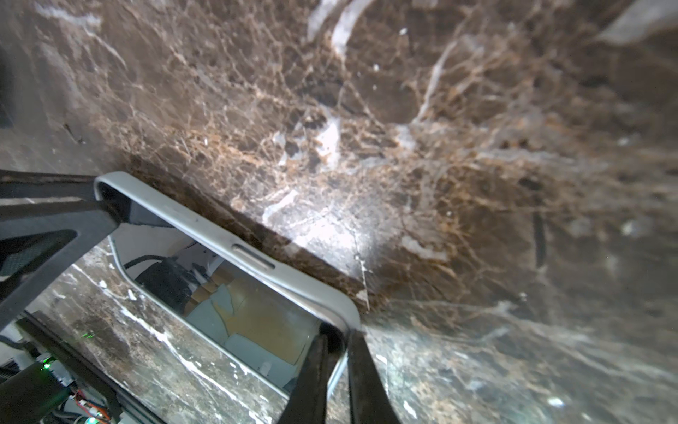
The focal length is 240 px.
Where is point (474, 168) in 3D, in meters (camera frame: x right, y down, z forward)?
(0.038, -0.011, 0.067)

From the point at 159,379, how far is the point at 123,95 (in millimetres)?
245

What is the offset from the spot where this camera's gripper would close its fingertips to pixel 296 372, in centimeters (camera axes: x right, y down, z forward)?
(-2.1, 2.7, 2.7)

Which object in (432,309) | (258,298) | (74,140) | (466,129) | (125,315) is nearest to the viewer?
(466,129)

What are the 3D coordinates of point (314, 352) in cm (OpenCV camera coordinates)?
(-0.8, 4.5, 7.9)

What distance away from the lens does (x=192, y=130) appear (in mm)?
101

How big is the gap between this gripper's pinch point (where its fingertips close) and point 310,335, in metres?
0.020

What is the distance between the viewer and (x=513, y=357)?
8.2 centimetres

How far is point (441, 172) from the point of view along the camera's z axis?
0.071 metres

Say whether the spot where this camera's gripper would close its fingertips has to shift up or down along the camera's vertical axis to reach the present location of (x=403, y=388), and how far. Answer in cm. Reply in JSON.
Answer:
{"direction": "down", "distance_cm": 2.5}

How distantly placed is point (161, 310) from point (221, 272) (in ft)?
0.306

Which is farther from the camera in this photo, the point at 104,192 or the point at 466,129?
the point at 104,192

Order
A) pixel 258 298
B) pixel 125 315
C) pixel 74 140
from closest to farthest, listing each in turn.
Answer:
pixel 258 298 → pixel 74 140 → pixel 125 315

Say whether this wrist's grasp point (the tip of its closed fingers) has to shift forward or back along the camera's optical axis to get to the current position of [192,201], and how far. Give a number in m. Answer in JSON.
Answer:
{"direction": "forward", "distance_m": 0.023}

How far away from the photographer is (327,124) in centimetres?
7.9

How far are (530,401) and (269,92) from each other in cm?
13.9

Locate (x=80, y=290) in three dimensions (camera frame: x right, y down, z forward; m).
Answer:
(-0.244, 0.071, 0.222)

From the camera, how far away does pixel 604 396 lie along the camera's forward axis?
75mm

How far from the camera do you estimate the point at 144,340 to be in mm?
206

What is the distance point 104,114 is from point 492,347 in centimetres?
19.9

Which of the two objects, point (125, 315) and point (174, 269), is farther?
point (125, 315)

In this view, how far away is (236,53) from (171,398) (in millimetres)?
300

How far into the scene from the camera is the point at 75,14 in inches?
4.09

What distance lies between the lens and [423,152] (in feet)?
0.232

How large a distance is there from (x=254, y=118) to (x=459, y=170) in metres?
0.073

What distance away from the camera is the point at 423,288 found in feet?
0.283

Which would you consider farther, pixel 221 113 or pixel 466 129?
pixel 221 113
